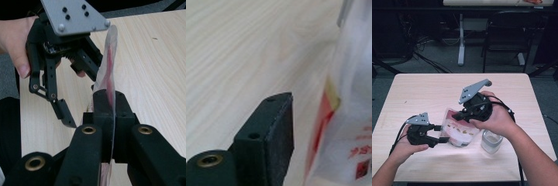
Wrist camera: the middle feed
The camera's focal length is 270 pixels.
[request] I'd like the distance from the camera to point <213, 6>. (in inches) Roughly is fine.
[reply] 15
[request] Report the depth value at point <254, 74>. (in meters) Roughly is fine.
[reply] 0.30
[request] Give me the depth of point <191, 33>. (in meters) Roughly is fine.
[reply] 0.34
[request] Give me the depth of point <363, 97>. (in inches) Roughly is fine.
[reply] 4
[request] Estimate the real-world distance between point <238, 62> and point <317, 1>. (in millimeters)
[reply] 178
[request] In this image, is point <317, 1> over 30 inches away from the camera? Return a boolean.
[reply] false
